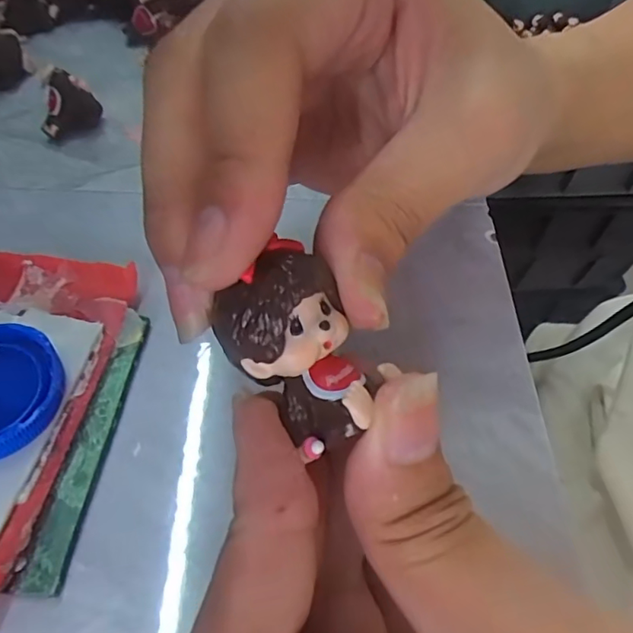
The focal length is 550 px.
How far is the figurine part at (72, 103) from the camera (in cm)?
20.9
